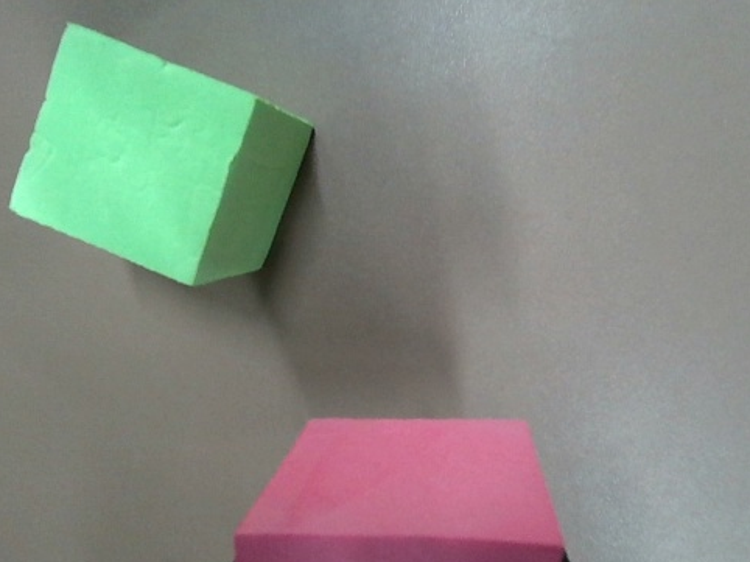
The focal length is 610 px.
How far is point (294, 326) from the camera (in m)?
0.245
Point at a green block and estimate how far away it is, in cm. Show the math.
Location: (157, 159)
Edges: (120, 257), (194, 72)
Apparent span = √((194 - 120)² + (257 - 72)²) = 199 px
Actual span ≈ 5.9 cm
Depth = focal length × actual span / apparent span = 610 × 5.9 / 199 = 18.1 cm
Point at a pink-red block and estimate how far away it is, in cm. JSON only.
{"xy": [399, 556], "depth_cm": 11.2}
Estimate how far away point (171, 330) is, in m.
0.248
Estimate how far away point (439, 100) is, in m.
0.226
